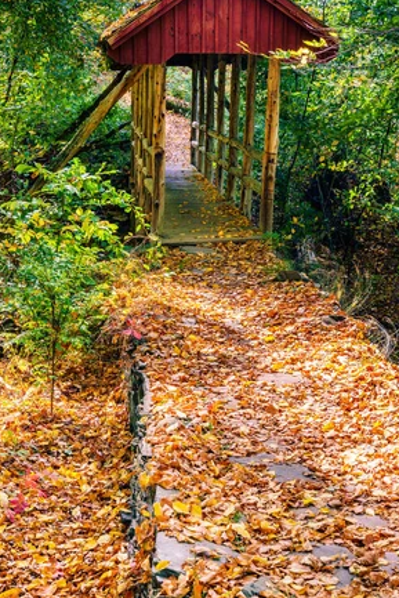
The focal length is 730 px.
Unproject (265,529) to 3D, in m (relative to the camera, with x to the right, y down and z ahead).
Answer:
(0.43, 1.49, 4.64)

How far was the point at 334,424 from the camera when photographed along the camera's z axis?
6192mm

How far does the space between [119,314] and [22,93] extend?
645 cm

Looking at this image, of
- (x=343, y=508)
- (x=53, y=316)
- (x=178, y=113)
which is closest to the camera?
(x=343, y=508)

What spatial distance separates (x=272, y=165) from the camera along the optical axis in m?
12.3

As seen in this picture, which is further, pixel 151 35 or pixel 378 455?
pixel 151 35

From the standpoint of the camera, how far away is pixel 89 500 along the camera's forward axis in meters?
6.26

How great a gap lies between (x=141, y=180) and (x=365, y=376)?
8.51 meters

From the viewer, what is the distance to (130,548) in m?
5.17

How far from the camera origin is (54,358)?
8.29m

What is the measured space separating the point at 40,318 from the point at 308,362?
307cm

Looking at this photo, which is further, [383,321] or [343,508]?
[383,321]

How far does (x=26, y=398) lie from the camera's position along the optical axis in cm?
785

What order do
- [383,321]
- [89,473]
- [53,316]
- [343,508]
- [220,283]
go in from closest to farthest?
[343,508]
[89,473]
[53,316]
[220,283]
[383,321]

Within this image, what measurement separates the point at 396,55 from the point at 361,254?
10711 millimetres

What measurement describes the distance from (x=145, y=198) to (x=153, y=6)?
3.84 m

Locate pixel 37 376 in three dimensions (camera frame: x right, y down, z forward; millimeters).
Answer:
(-1886, 905, 8536)

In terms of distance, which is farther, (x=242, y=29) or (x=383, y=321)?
(x=383, y=321)

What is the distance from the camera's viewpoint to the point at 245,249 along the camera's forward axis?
39.2 ft

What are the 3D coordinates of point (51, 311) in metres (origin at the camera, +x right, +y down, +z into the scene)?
(-1.64, 0.14, 8.18)

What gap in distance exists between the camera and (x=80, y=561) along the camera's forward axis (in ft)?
17.7

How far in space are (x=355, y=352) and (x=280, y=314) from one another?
1541mm

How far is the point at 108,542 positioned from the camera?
5.49 metres
